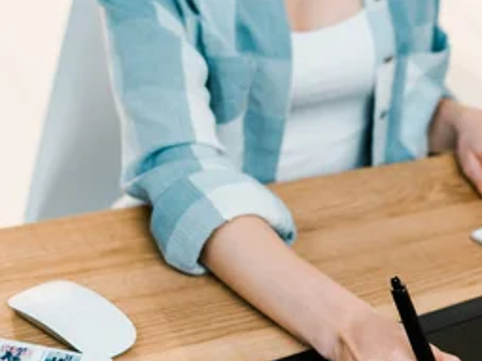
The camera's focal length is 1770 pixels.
[request] Would the white computer mouse go between two walls 10 cm apart? (yes/no)
[reply] yes
[request] Work out how long the white computer mouse is. Use cm. Reply in plain English.
[reply] close to 10 cm
[request] Guess how far the white computer mouse is from the lens. Use cm. Reply in plain English.
[reply] About 143 cm from the camera.
